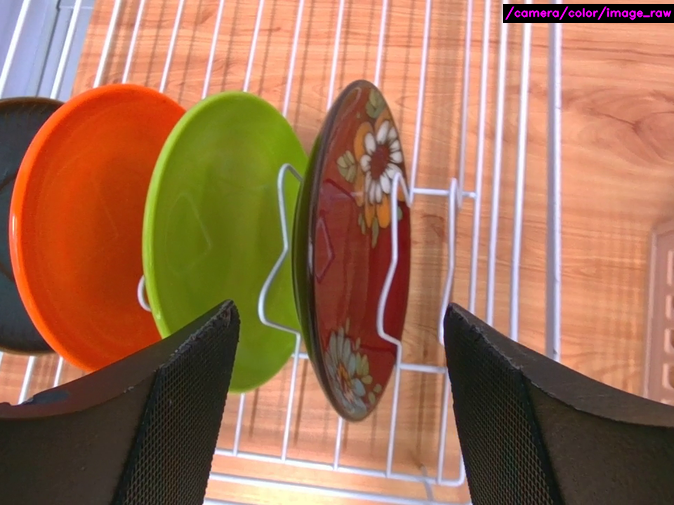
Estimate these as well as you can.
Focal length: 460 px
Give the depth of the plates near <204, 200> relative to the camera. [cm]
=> about 20.0 centimetres
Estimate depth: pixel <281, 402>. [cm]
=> about 29.3 centimetres
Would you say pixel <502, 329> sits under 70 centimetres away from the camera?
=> yes
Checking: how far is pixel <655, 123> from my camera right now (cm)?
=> about 31.4 centimetres
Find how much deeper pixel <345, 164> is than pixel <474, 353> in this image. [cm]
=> about 7.4 centimetres
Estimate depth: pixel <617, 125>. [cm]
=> about 31.6 centimetres
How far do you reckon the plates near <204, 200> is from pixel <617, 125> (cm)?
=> about 28.8 centimetres
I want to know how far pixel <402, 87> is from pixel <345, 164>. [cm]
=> about 18.0 centimetres
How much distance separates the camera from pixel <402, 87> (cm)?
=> about 33.6 centimetres
